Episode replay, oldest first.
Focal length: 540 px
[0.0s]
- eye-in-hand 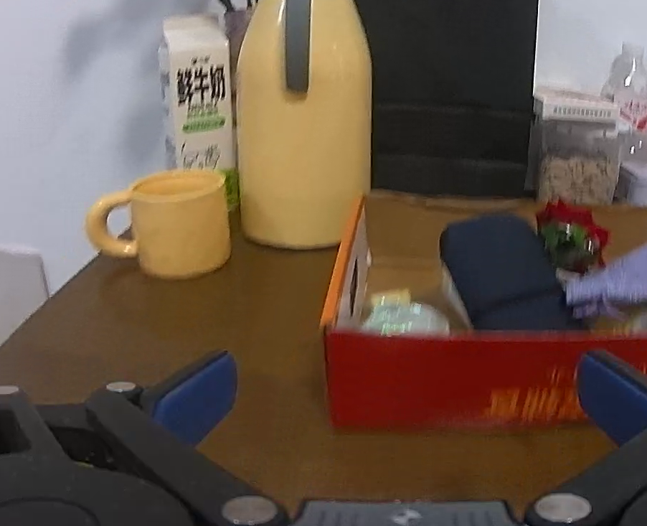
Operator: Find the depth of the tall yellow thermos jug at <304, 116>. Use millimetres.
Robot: 478 millimetres
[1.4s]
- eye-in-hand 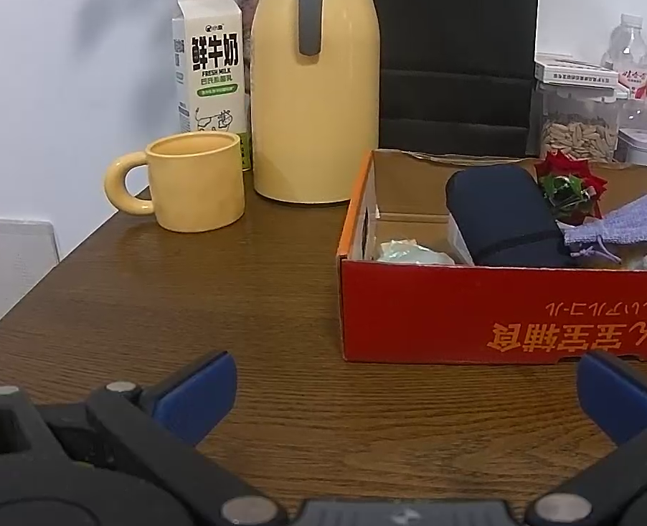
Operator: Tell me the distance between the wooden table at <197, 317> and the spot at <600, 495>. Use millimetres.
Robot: 339 millimetres
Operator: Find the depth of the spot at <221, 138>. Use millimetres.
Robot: 537 millimetres
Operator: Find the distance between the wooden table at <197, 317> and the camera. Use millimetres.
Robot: 374 millimetres
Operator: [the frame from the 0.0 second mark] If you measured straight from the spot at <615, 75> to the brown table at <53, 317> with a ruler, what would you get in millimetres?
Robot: 732 millimetres
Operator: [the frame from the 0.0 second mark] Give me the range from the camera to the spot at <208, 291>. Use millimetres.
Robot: 455 millimetres
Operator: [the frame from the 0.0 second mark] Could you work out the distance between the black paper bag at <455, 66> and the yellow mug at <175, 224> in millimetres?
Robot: 359 millimetres
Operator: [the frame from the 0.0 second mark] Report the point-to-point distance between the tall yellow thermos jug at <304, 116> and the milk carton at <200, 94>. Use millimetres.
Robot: 165 millimetres
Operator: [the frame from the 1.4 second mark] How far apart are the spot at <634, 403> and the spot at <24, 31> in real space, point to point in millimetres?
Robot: 998 millimetres
